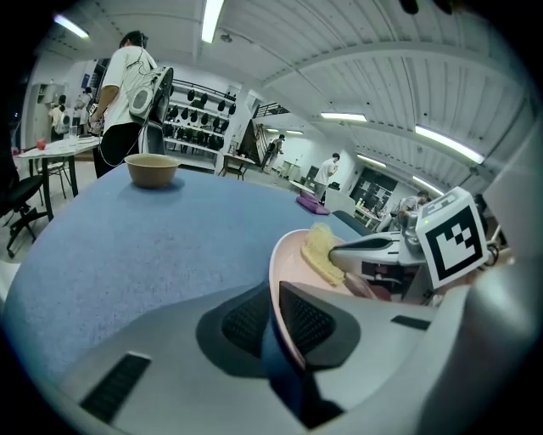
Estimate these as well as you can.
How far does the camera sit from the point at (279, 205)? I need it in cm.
38.4 cm
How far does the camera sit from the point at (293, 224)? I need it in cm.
30.3 cm
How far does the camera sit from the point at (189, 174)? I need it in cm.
31.8 cm
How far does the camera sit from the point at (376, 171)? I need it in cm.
387.5 cm
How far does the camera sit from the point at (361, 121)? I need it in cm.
220.0 cm
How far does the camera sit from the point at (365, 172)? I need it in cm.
417.4 cm
